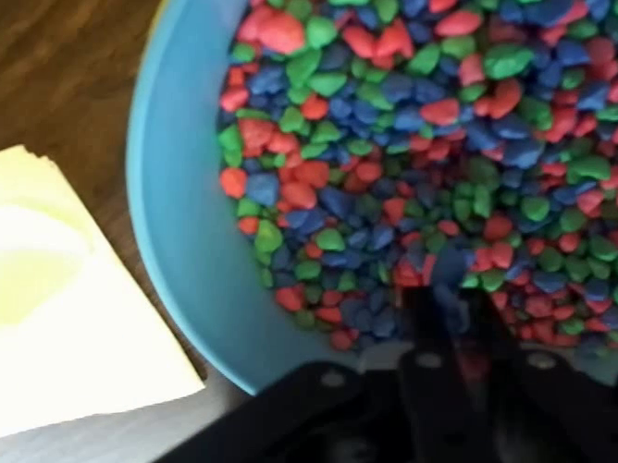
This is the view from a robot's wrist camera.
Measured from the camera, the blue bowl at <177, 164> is 153 mm away.
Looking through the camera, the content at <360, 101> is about 164 mm away.
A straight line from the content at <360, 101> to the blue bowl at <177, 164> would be 46 mm long.
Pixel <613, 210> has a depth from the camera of 184 mm.
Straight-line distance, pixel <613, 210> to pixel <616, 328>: 36 mm.
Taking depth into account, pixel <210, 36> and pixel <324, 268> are 76 mm apart.
